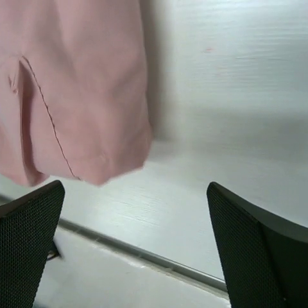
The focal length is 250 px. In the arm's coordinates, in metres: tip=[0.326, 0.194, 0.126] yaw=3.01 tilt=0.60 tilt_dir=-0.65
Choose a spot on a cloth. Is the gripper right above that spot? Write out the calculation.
Cloth: at (68, 95)
Going straight down, the gripper lands at: (203, 114)
Error right in the image ≈ -0.084 m
Error up in the image ≈ 0.027 m
Image right, in the arm's axes = (cos(yaw), sin(yaw)) = (cos(3.01), sin(3.01)) = (-0.991, 0.131)
Image up, in the arm's axes = (-sin(yaw), cos(yaw)) = (-0.131, -0.991)
Move = error right × image right + error up × image up = -0.084 × (-0.991, 0.131) + 0.027 × (-0.131, -0.991) = (0.080, -0.038) m
New position = tip + move = (0.326, 0.194) + (0.080, -0.038) = (0.406, 0.156) m
Length of the move = √(0.080² + (-0.038)²) = 0.089 m
Lined up (within 0.02 m)? 0.089 ≥ 0.02, so no
